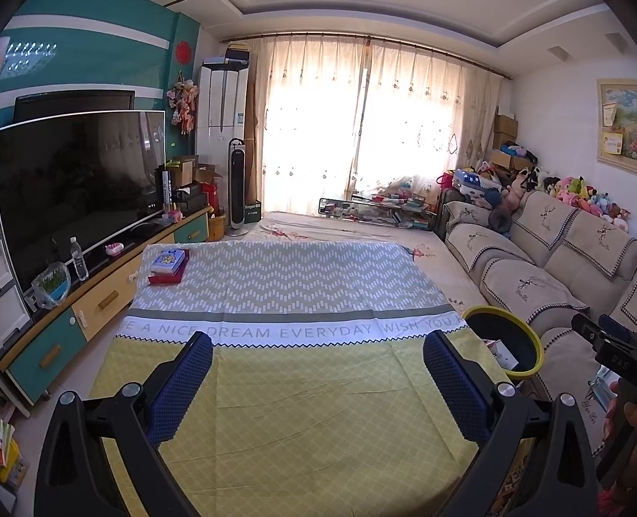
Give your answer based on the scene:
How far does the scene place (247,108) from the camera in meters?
2.52

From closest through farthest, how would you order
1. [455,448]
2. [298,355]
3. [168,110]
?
1. [455,448]
2. [298,355]
3. [168,110]

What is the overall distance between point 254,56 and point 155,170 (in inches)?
73.29

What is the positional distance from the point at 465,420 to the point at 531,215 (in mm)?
2456

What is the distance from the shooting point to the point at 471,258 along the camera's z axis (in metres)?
1.68

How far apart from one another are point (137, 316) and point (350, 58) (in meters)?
3.09

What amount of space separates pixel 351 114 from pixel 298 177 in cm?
96.2

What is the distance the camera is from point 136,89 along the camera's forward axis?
1.40 meters

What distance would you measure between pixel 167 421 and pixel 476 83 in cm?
353.3

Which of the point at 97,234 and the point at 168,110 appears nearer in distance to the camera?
the point at 97,234

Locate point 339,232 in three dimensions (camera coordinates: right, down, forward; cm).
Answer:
(18.7, -23.9, 233.9)

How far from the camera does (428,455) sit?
19.9 cm

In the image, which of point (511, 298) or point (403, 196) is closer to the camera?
point (511, 298)

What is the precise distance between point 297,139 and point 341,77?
0.90 metres

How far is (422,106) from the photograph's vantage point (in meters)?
2.41

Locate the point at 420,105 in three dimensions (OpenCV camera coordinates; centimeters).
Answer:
(115.3, -173.4, 240.8)

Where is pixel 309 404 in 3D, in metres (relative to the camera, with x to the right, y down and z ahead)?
(-0.010, 0.164, 0.260)

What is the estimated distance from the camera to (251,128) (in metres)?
2.66

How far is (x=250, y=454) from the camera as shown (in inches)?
7.69

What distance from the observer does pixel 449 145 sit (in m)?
2.57

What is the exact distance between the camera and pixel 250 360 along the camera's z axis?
12.24 inches

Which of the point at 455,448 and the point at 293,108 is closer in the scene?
the point at 455,448

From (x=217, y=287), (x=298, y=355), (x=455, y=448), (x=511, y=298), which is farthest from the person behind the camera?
(x=511, y=298)
